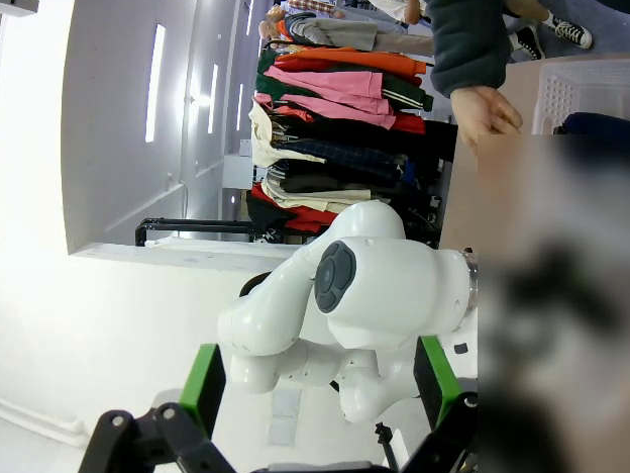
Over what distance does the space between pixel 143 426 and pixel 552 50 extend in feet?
6.941

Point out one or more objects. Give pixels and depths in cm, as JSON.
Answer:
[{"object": "basket", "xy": [574, 90], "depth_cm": 43.1}, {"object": "dark pouch", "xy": [600, 123], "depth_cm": 33.7}]

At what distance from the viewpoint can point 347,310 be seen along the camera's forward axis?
31.0 cm

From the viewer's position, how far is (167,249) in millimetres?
2023

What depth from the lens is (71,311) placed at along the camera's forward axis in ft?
5.875

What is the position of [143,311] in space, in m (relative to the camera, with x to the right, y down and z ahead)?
(-0.931, 0.406, 1.816)

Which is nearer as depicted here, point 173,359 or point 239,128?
point 173,359

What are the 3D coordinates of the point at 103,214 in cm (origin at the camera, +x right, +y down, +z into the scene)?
(-141.8, -15.1, 217.5)

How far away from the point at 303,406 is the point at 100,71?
2516mm

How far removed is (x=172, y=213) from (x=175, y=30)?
1815 mm

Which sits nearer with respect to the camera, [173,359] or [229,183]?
[173,359]

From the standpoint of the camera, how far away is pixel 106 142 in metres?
2.092

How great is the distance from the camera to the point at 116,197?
233.5 centimetres

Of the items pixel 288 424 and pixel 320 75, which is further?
pixel 288 424

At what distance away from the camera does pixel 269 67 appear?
70.43 inches

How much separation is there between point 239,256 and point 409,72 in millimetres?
1354

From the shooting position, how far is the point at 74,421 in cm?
188.8

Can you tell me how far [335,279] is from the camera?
31.6cm
